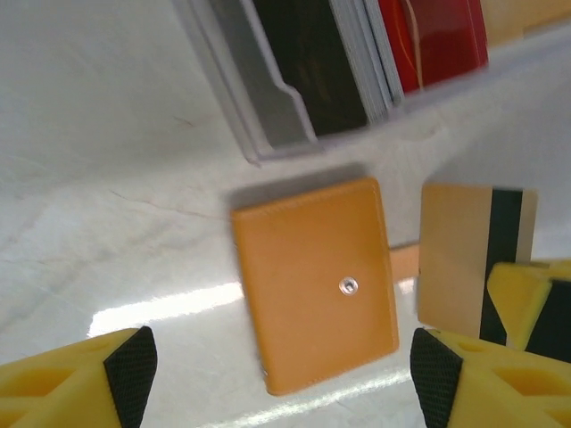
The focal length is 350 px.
Would the tan card at 468,259 have to shift left in the image to move horizontally toward the book?
yes
If you scanned the image starting at its right edge, which would you reach last, the tan card at 468,259 or the book?
the book
If y grows downward from the top of the photo, does the tan card at 468,259 have a smaller y than the book?
no
Were both items moved onto the same ray from the camera without changing their distances, which would be the occluder, the book or the tan card at 468,259?
the book
A time-of-flight sensor at the camera times light round trips. Which gives the shorter round trip: the book or the tan card at 468,259?
the book
